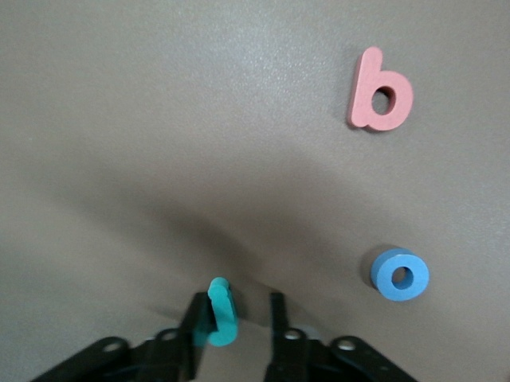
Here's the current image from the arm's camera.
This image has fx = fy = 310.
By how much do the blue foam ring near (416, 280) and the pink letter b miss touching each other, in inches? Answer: 2.2
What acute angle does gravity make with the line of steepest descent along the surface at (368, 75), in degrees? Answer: 88
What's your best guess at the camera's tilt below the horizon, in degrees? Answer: 80
